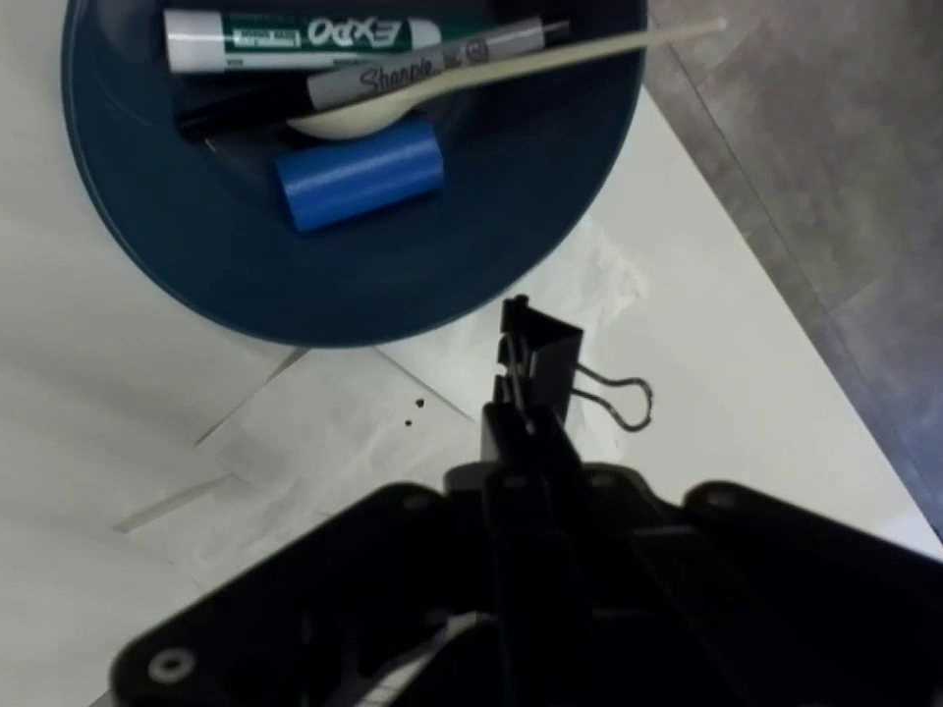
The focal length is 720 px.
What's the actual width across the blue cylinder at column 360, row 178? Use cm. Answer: ~2.7 centimeters
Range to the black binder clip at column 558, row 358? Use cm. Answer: ~16.3 centimeters
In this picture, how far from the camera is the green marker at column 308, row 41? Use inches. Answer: ~9.4 inches
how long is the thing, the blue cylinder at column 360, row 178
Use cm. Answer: ~6.1 centimeters
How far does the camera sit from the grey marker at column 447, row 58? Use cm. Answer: ~24.2 centimeters
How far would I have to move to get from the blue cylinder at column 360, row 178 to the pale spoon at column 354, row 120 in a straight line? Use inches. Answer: ~1.0 inches
